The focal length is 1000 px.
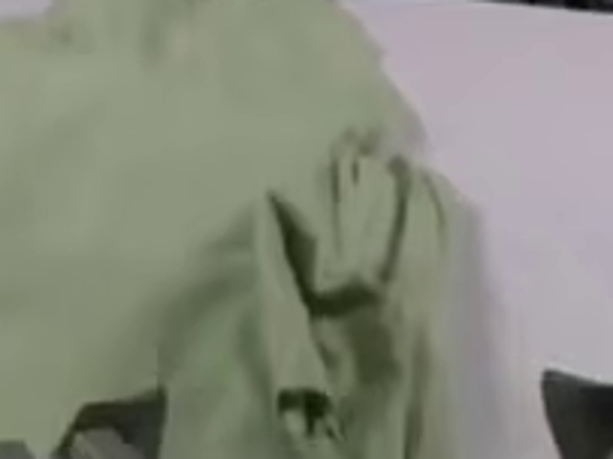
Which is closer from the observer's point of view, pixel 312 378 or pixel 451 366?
pixel 312 378

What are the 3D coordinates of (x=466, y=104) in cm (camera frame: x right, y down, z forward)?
(7.6, -5.9, 46.9)

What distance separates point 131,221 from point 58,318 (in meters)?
0.053

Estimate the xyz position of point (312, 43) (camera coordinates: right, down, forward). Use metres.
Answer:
(0.003, -0.087, 0.464)

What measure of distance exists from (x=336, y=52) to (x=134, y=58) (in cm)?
9.2

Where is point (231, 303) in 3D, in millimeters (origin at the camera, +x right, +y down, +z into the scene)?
(-22, 21, 292)

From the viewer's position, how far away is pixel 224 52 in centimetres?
46.0

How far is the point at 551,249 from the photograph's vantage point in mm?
373

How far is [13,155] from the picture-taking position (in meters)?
0.391

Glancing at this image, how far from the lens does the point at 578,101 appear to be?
479 millimetres

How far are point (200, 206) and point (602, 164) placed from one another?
0.181 m

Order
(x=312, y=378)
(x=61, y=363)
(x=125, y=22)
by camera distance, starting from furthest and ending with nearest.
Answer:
1. (x=125, y=22)
2. (x=61, y=363)
3. (x=312, y=378)

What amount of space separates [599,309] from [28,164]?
218 mm

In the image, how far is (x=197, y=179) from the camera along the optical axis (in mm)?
372

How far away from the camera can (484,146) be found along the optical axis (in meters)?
0.435

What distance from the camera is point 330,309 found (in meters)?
0.286

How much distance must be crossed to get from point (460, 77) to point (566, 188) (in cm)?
10.8

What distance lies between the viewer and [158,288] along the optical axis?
0.318m

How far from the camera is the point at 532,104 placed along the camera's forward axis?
18.61 inches

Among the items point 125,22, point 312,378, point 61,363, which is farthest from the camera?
point 125,22

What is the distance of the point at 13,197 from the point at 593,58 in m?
0.311
